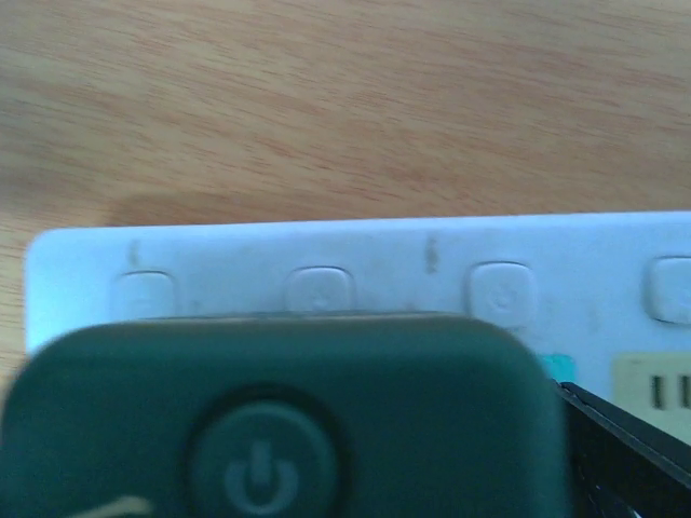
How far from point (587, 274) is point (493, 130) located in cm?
5.3

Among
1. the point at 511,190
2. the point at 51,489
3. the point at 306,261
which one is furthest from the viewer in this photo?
the point at 511,190

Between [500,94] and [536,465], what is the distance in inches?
4.22

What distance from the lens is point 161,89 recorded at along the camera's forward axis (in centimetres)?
13.1

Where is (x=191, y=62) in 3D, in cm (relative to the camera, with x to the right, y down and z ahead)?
(-4.7, -6.0, 13.1)

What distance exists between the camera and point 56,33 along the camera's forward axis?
0.132 metres

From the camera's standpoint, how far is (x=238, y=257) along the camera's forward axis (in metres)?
0.100

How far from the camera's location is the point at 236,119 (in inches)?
5.15

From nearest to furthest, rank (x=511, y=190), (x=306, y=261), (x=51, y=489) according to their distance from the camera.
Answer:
(x=51, y=489), (x=306, y=261), (x=511, y=190)

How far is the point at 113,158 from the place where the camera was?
5.17 inches

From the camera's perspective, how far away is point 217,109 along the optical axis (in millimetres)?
131

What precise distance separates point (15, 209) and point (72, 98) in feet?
0.129

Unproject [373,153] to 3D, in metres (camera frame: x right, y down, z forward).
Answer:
(0.009, -0.031, 0.130)

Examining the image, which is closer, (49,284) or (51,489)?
(51,489)

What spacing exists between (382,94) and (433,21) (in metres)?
0.028

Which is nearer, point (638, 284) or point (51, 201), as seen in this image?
point (638, 284)

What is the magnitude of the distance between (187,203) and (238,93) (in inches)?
1.48

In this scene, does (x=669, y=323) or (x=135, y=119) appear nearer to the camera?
(x=669, y=323)

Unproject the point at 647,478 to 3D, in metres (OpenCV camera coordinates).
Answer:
(0.045, 0.033, 0.063)

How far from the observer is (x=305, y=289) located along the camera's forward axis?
9.9 centimetres

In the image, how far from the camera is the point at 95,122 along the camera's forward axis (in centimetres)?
13.2

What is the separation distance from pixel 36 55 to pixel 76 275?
8.2 cm

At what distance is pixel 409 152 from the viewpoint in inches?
5.09
